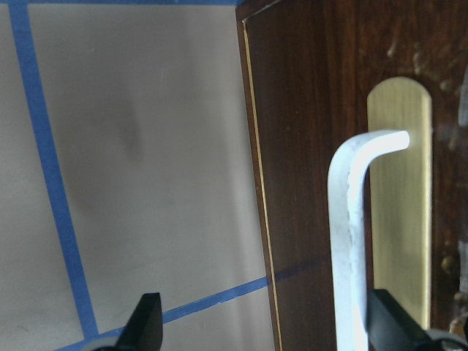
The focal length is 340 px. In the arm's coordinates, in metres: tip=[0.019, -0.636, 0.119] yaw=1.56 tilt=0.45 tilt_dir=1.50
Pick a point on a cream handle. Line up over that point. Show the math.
Cream handle: pixel (347, 241)
Spot straight below the gripper: (185, 230)
Offset right in the picture ≈ 0.020 m
Offset up in the picture ≈ 0.034 m, after correcting for the viewing angle (in raw pixels, the point is below the landing spot)
Picture right, in the arm's axes = (cos(yaw), sin(yaw)) = (cos(1.56), sin(1.56)) = (0.011, 1.000)
Picture up, in the arm's axes = (-sin(yaw), cos(yaw)) = (-1.000, 0.011)
Move = offset right × picture right + offset up × picture up = 0.020 × (0.011, 1.000) + 0.034 × (-1.000, 0.011) = (-0.034, 0.020) m
Target = tip + move = (0.019, -0.636) + (-0.034, 0.020) = (-0.015, -0.616) m
Distance to move = √((-0.034)² + 0.020²) = 0.039 m
Lined up already (within 0.02 m)? 0.039 ≥ 0.02, so no
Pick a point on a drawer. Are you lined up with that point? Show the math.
Drawer: pixel (307, 183)
Spot straight below the gripper: (185, 230)
Offset right in the picture ≈ 0.058 m
Offset up in the picture ≈ 0.044 m
Picture right, in the arm's axes = (cos(yaw), sin(yaw)) = (cos(1.56), sin(1.56)) = (0.011, 1.000)
Picture up, in the arm's axes = (-sin(yaw), cos(yaw)) = (-1.000, 0.011)
Move = offset right × picture right + offset up × picture up = 0.058 × (0.011, 1.000) + 0.044 × (-1.000, 0.011) = (-0.043, 0.058) m
Target = tip + move = (0.019, -0.636) + (-0.043, 0.058) = (-0.024, -0.578) m
Distance to move = √((-0.043)² + 0.058²) = 0.072 m
Lined up (within 0.02 m)? 0.072 ≥ 0.02, so no
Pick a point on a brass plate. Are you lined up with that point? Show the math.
Brass plate: pixel (398, 219)
Spot straight below the gripper: (185, 230)
Offset right in the picture ≈ 0.048 m
Offset up in the picture ≈ 0.040 m
Picture right, in the arm's axes = (cos(yaw), sin(yaw)) = (cos(1.56), sin(1.56)) = (0.011, 1.000)
Picture up, in the arm's axes = (-sin(yaw), cos(yaw)) = (-1.000, 0.011)
Move = offset right × picture right + offset up × picture up = 0.048 × (0.011, 1.000) + 0.040 × (-1.000, 0.011) = (-0.039, 0.048) m
Target = tip + move = (0.019, -0.636) + (-0.039, 0.048) = (-0.020, -0.588) m
Distance to move = √((-0.039)² + 0.048²) = 0.062 m
Lined up (within 0.02 m)? 0.062 ≥ 0.02, so no
